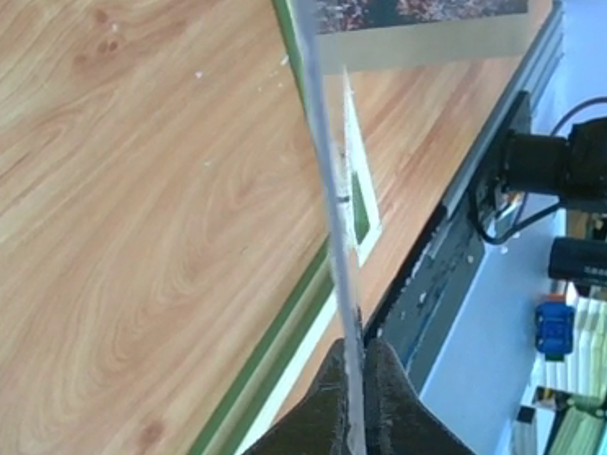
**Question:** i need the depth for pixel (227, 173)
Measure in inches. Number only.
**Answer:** 13.6

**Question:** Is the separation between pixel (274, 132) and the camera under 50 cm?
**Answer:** Yep

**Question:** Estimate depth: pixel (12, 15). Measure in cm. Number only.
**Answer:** 23.8

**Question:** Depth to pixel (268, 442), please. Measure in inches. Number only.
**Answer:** 3.5

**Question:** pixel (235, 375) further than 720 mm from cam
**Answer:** Nope

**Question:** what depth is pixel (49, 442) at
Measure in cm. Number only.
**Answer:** 27.1

